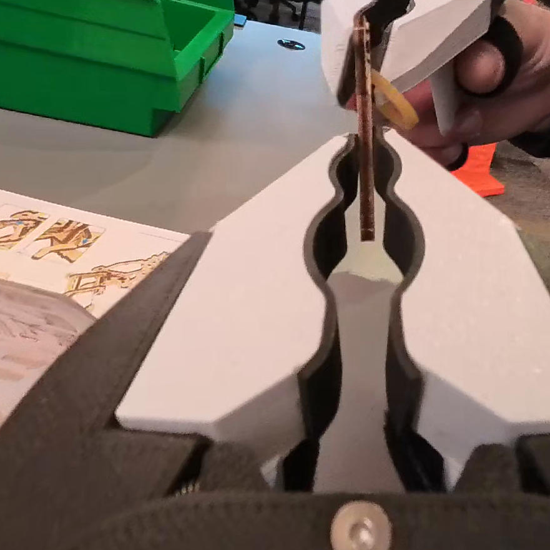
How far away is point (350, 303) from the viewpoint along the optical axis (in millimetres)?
271

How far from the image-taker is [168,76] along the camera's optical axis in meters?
0.329

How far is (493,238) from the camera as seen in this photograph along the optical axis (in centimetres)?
8.7

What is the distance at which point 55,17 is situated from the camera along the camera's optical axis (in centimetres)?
31.0

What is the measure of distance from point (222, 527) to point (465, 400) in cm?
3.2

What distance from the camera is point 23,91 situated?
1.163 ft

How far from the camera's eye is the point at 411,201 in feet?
0.322

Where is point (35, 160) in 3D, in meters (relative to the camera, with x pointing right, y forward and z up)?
(-0.140, 0.329, 0.074)

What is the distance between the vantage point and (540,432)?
0.062 metres

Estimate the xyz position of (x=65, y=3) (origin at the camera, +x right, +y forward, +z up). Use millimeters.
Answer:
(-121, 302, 164)

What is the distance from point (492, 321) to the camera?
74 millimetres

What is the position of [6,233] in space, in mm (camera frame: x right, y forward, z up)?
(-127, 276, 25)

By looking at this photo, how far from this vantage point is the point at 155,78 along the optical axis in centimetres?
33.2
